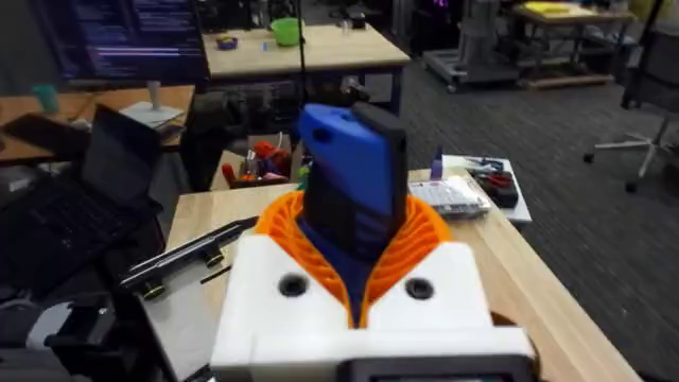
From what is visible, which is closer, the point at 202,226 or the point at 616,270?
the point at 202,226

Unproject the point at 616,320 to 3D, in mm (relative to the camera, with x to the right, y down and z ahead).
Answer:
(1178, 586, 1672)

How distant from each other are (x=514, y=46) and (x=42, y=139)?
421.3cm

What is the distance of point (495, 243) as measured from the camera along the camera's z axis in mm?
841

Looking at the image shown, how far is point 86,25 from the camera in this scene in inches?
53.55

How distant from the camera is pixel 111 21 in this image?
1361 millimetres

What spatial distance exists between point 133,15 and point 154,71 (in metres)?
0.200

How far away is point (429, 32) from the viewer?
4818mm

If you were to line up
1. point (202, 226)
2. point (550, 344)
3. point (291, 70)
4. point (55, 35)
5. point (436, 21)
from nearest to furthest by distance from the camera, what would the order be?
1. point (550, 344)
2. point (202, 226)
3. point (55, 35)
4. point (291, 70)
5. point (436, 21)

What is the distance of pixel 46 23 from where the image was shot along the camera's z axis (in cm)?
135.2

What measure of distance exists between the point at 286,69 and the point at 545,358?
1980mm

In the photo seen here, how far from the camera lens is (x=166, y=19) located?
1.375 metres

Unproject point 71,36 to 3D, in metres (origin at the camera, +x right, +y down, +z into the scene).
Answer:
(-0.969, -0.531, 1.378)

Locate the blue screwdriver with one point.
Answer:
(350,175)

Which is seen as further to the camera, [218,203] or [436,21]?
[436,21]

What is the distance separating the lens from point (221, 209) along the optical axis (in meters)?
0.932

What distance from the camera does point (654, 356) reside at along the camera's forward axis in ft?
5.041

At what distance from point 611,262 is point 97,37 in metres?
2.483
